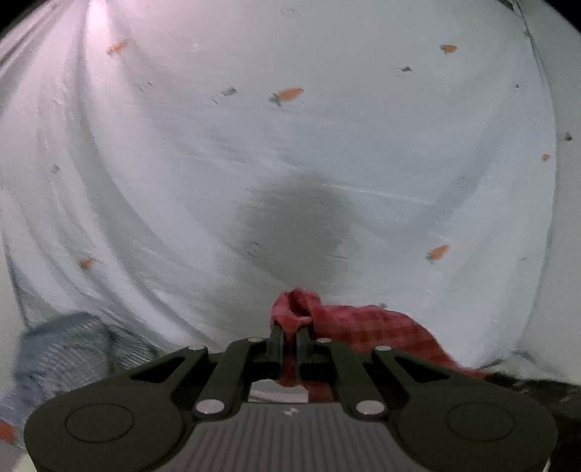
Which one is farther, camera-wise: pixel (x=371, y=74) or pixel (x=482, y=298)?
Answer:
pixel (x=482, y=298)
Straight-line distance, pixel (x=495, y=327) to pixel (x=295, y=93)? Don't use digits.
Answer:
eighty-three centimetres
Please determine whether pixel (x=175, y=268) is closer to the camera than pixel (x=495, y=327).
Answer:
yes
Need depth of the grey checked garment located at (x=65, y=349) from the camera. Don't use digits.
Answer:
thirty-seven centimetres
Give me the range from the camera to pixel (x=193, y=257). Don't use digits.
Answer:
fifty-two centimetres
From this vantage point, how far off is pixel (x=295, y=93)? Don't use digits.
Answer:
forty-eight centimetres
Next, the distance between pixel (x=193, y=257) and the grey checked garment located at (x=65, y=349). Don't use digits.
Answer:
thirty-four centimetres
